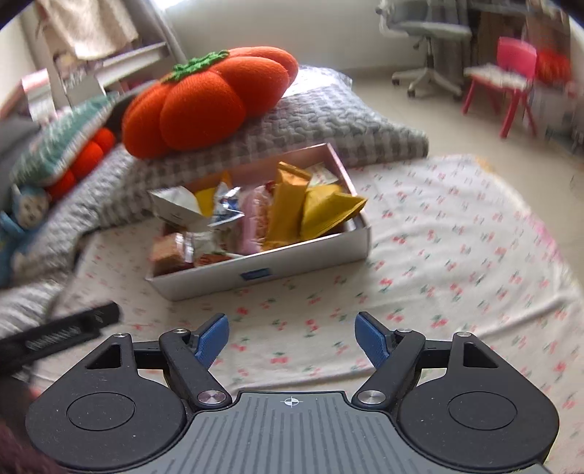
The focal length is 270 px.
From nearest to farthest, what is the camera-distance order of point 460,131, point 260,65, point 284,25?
point 260,65 → point 460,131 → point 284,25

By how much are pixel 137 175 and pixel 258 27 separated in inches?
71.81

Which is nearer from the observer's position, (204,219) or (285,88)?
(204,219)

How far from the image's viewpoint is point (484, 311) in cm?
21.5

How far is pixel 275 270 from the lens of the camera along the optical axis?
0.938ft

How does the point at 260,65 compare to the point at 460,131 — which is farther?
the point at 460,131

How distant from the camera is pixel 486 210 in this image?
29.7cm

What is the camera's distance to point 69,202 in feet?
1.622

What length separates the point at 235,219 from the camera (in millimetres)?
282

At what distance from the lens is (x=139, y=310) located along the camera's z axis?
1.051 ft

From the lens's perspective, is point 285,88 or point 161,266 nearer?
point 161,266

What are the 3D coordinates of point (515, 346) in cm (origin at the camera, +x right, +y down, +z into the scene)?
(21.1, 8.9, 18.1)

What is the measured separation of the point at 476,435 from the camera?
0.120 ft

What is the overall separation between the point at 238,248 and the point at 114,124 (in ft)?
2.466

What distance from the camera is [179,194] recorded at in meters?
0.324

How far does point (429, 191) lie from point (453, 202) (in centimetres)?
4.0

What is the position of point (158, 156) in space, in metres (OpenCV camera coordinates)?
(-0.244, -0.175, 0.434)

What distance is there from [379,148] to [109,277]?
49.1cm

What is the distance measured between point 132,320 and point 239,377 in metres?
0.182

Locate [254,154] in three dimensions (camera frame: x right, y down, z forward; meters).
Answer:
(-0.060, -0.157, 0.412)

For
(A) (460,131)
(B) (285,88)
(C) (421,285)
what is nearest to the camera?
(C) (421,285)

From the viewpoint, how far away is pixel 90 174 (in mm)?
583

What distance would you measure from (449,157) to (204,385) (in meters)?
0.478
